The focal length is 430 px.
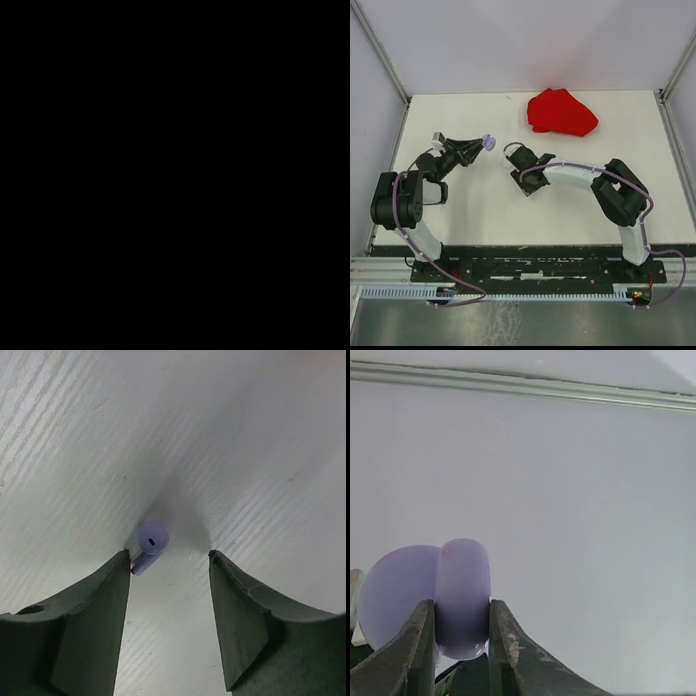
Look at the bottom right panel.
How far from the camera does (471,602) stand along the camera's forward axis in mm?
137

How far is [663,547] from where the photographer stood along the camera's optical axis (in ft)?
3.504

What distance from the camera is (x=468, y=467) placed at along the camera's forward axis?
36.71 inches

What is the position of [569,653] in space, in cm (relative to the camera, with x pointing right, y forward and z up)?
(10.6, 98.6, -30.4)

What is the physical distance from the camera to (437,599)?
13.7 cm

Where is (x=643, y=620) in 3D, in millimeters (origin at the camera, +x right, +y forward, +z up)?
(285, 1044, -234)

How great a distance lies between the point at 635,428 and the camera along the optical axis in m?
1.054

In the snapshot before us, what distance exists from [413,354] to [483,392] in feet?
0.560

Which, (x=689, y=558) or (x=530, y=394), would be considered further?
(x=689, y=558)

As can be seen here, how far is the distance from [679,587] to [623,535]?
196 millimetres

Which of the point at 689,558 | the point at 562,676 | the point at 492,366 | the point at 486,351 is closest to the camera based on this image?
the point at 562,676

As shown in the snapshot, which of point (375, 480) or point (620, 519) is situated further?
point (620, 519)

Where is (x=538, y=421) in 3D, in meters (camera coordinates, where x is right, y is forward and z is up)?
(0.033, 0.983, 0.228)

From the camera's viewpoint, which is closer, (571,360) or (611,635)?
(571,360)

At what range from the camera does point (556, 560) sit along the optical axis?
0.983 metres

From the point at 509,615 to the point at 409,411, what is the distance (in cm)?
85.7

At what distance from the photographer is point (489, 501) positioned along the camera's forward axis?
3.093 feet

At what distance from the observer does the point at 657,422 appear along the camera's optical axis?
42.19 inches

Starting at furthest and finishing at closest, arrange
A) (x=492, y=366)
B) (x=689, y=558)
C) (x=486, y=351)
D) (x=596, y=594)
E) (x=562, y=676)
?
(x=689, y=558) > (x=596, y=594) > (x=492, y=366) > (x=486, y=351) > (x=562, y=676)

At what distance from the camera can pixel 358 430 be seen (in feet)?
2.847

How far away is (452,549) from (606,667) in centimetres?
95.0

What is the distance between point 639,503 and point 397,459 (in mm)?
573
